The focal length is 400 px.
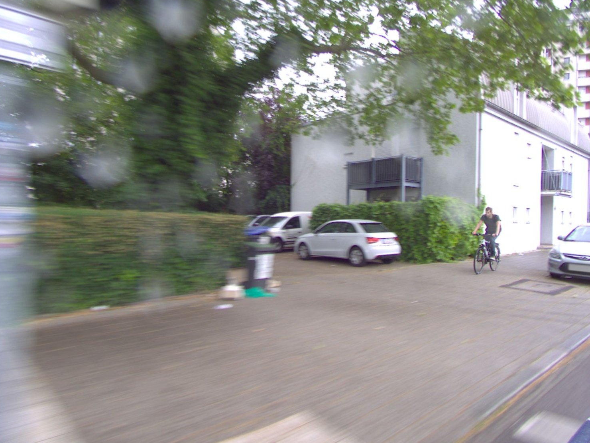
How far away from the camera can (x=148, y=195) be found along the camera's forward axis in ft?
25.7

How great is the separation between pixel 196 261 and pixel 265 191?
52.5 ft

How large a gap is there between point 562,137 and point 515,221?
7581 millimetres

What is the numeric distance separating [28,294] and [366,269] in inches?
320

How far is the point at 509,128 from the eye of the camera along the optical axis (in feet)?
55.6

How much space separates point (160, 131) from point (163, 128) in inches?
3.9

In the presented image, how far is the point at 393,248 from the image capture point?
12254mm

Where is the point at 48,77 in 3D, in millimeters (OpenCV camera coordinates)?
(-1162, -653, 1833)

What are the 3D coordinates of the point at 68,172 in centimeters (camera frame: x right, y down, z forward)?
(-992, -208, 1704)

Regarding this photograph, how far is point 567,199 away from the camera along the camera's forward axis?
22.6 m

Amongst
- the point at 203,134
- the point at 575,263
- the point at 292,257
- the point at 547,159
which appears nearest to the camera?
the point at 203,134

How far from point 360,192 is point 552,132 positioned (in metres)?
10.4

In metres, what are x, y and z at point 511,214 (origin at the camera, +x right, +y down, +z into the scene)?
(9.24, -0.26, 17.19)

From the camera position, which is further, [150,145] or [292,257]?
[292,257]

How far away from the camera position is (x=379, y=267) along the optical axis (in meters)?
11.8

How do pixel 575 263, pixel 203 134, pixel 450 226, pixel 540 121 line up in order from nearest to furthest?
1. pixel 203 134
2. pixel 575 263
3. pixel 450 226
4. pixel 540 121

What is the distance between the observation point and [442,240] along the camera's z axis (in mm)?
13114

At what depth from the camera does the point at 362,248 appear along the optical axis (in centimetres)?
1204

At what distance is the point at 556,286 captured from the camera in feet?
29.4

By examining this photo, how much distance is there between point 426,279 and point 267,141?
44.1 feet

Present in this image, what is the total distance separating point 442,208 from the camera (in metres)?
13.0

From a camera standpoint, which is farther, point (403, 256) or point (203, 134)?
point (403, 256)

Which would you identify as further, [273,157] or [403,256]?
[273,157]
